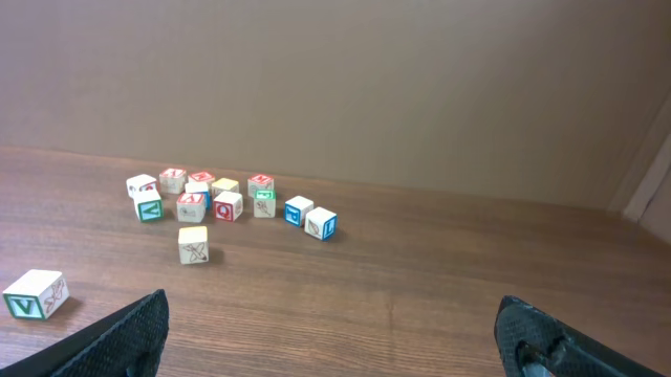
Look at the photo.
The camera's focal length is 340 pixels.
For the fingertips to be even with the white cube at 38,293, the arm must advance 15 centimetres.
From the hand's current position, the white cube at 38,293 is to the left.
